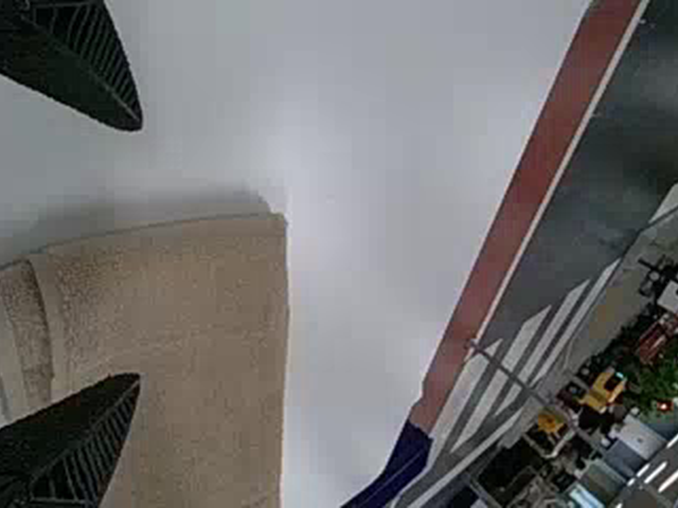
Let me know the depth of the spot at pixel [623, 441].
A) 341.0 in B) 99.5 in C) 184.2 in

A) 341.0 in

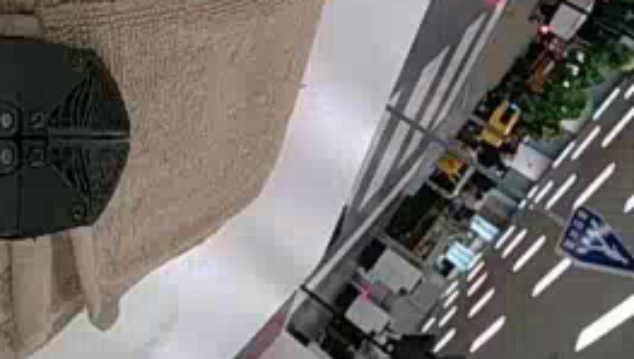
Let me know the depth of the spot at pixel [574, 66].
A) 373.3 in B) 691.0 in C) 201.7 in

A) 373.3 in

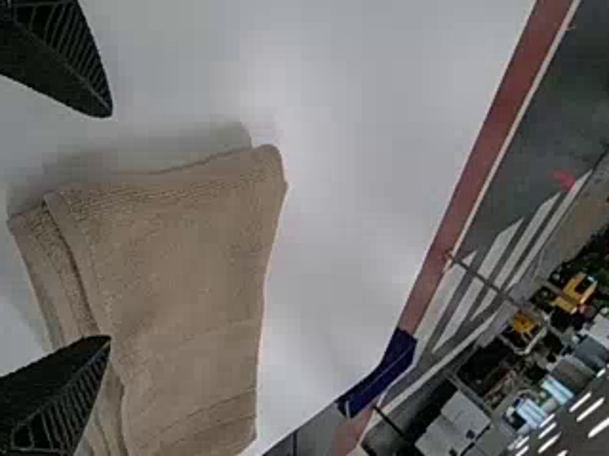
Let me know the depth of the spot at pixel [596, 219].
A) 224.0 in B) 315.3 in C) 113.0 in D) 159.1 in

B) 315.3 in

